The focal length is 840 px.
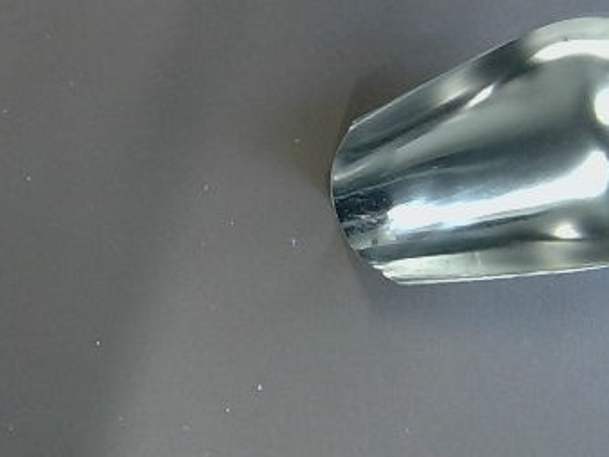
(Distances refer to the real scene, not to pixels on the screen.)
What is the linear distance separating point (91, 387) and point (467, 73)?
19.9 centimetres

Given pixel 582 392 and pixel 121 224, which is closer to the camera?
pixel 121 224

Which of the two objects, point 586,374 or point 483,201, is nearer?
point 483,201

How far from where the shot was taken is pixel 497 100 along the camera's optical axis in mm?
333

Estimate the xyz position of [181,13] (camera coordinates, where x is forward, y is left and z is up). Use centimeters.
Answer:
(34.7, 5.2, 9.1)

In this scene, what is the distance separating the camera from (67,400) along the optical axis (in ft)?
1.122

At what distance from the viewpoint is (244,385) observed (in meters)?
0.351

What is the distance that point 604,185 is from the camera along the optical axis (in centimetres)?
33.4

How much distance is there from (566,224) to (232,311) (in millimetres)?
137

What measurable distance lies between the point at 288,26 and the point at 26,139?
120mm

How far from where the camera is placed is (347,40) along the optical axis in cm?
35.5

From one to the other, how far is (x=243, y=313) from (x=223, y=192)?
2.02 inches

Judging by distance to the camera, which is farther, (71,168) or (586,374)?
(586,374)

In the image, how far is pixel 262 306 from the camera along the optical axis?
1.153 ft

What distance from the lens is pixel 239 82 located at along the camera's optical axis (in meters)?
0.350

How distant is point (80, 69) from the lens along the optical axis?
1.122 ft

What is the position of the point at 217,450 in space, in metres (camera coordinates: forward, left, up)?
(0.349, 0.036, -0.092)

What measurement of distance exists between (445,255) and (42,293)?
16.6 cm

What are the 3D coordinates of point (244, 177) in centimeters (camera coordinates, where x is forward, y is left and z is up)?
(35.0, 2.5, 2.1)

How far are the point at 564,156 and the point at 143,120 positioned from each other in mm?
169

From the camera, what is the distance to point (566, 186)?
1.098 feet
